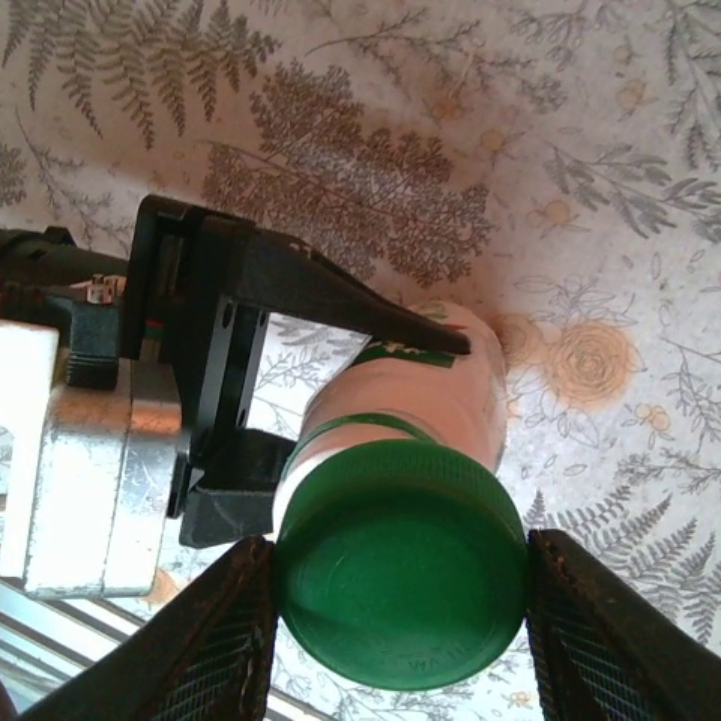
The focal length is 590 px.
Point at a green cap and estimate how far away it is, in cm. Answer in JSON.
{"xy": [400, 552], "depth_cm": 8.8}
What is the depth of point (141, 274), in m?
0.164
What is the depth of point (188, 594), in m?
0.071
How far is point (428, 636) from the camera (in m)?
0.091
